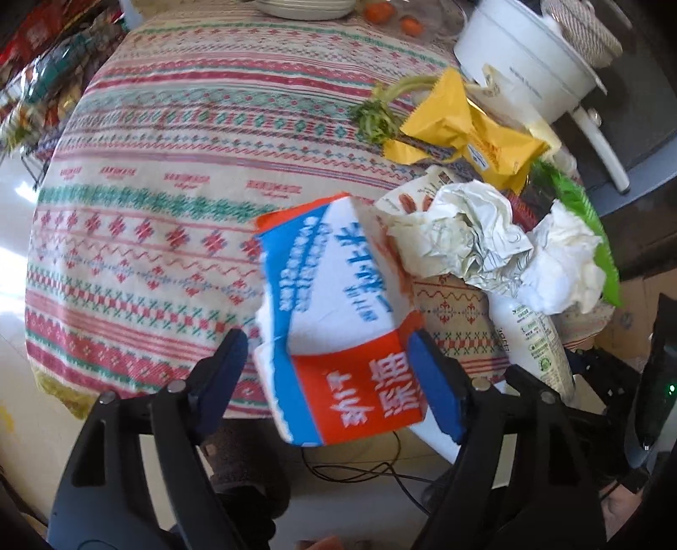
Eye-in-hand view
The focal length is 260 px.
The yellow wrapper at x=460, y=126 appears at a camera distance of 14.9cm.
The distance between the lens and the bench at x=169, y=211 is 15.9cm.
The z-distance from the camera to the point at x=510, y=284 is 14.3cm.
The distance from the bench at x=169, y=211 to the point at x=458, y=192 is 19.4cm.
